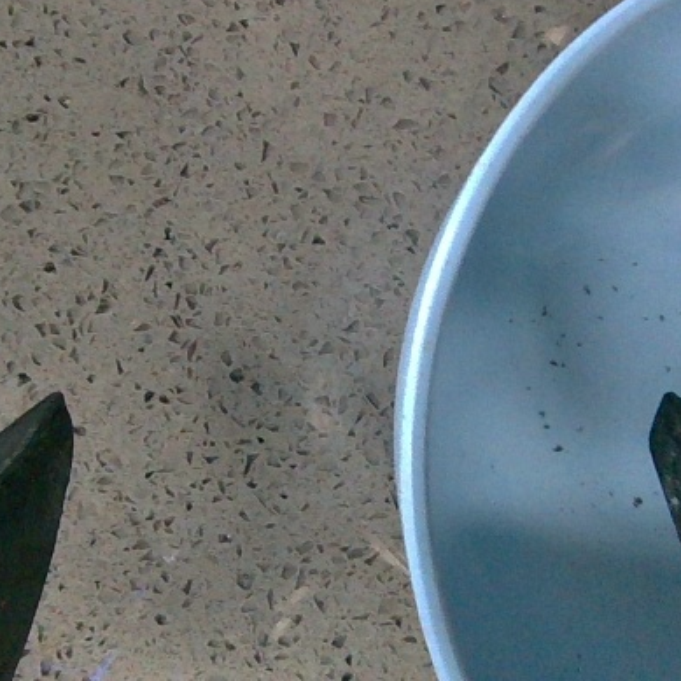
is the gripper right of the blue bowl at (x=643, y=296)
no

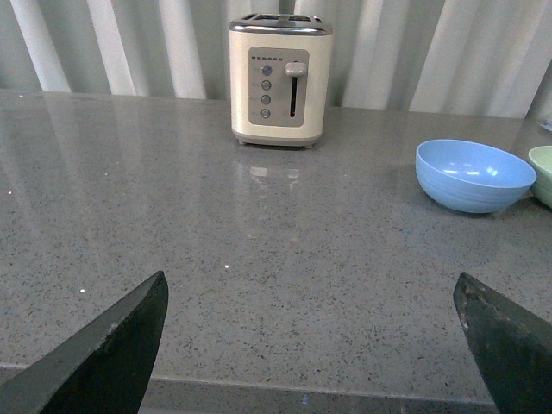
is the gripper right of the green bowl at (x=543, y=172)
no

